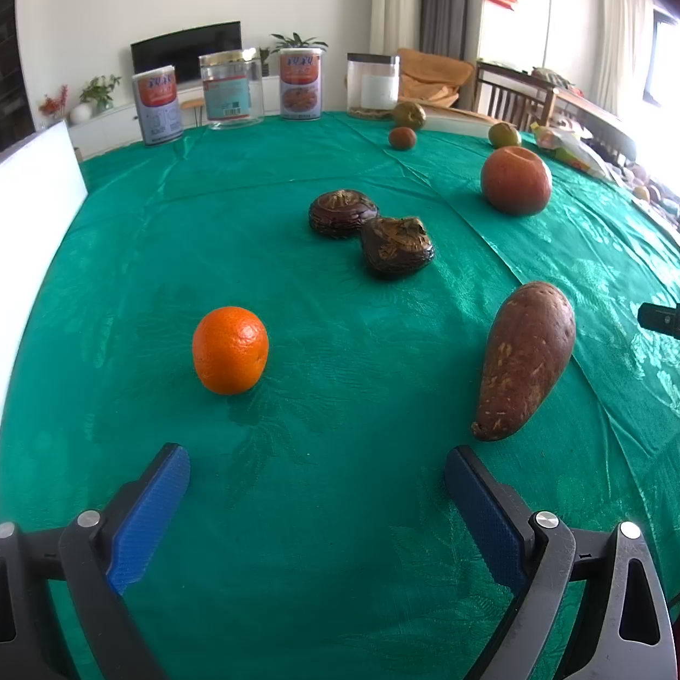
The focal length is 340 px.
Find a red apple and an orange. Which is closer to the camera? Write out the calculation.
Red apple: at (517, 179), depth ≈ 20.6 cm
Orange: at (230, 341), depth ≈ 11.5 cm
Comparison: 11.5 < 20.6
Closer to the camera: orange
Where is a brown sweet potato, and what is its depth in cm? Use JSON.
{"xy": [532, 333], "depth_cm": 10.9}
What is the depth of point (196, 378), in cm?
13.8
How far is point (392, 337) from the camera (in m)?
0.152
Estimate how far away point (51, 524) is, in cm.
9.3
